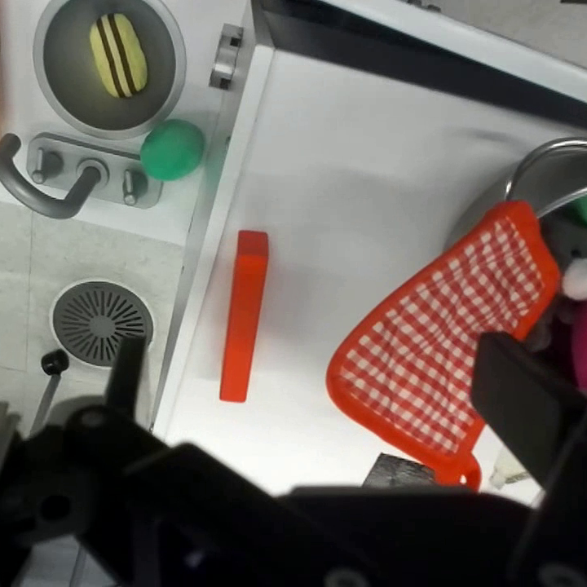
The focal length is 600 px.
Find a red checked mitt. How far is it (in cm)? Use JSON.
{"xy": [442, 326], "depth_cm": 24.2}
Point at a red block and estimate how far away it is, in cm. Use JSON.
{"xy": [244, 318], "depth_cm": 30.3}
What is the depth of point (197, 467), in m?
0.09
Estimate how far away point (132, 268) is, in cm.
126.9
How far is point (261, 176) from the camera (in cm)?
29.8
